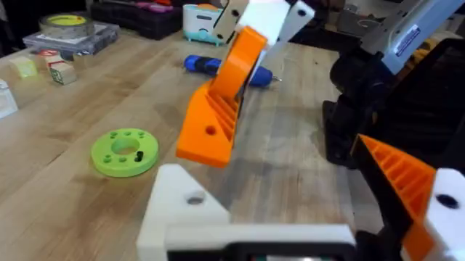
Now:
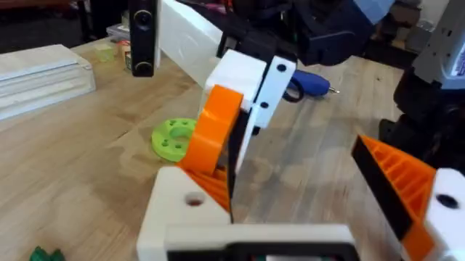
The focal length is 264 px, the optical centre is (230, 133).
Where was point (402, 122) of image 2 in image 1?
[340, 101]
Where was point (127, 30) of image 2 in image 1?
[48, 37]
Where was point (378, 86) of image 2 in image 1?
[316, 70]
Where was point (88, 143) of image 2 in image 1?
[15, 174]
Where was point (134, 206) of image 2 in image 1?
[79, 235]
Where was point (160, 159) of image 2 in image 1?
[104, 177]
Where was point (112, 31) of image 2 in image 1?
[31, 41]
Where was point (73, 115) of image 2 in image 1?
out of view
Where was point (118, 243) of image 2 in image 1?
out of view
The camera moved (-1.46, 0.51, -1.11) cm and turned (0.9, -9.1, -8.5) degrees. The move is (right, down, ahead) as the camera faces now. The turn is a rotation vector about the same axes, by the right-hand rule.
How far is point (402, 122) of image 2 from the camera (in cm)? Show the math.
Same point in image 1: (340, 101)
Lens distortion: small
With the camera's turn undone = (340, 101) rotated by (-0.9, 9.1, 8.5) degrees = (397, 124)
Shift in x = 397 - 402 = -5 px, too small to triangulate
Depth ~ 43.2 cm
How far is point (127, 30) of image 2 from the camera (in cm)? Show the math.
Same point in image 1: (48, 37)
Lens distortion: small
With the camera's turn undone = (48, 37) rotated by (-0.9, 9.1, 8.5) degrees = (119, 29)
Shift in x = 119 - 127 = -8 px, too small to triangulate
Depth ~ 66.7 cm
